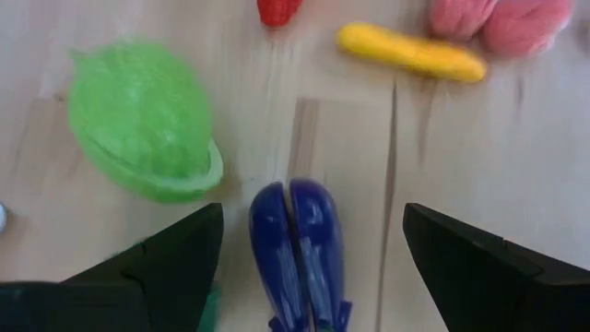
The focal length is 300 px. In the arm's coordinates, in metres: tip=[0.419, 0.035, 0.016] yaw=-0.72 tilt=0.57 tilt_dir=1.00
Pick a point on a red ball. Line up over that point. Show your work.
Red ball: at (525, 23)
Where the gripper would land: (321, 215)
Offset right in the picture ~ 0.081 m
Offset up in the picture ~ 0.075 m
Picture right, in the arm's axes = (cos(yaw), sin(yaw)) = (cos(-0.72), sin(-0.72)) = (0.752, -0.659)
Picture up, in the arm's axes = (-sin(yaw), cos(yaw)) = (0.659, 0.752)
Move = offset right * picture right + offset up * picture up = 0.081 * (0.752, -0.659) + 0.075 * (0.659, 0.752) = (0.110, 0.003) m
New position = tip + move = (0.419, 0.035) + (0.110, 0.003) = (0.529, 0.038) m
Length of the move = sqrt(0.110**2 + 0.003**2) = 0.110 m
Lined up already (within 0.02 m)? 0.110 >= 0.02, so no
